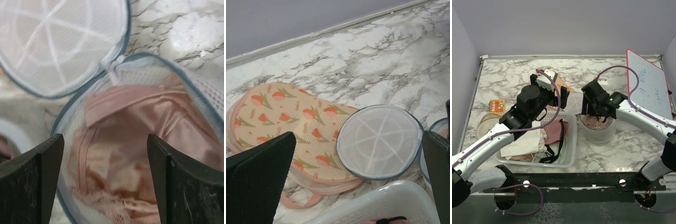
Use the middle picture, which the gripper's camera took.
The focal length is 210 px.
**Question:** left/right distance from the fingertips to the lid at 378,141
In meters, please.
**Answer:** 0.027 meters right

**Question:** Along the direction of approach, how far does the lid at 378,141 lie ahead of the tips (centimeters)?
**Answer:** about 12.3 centimeters

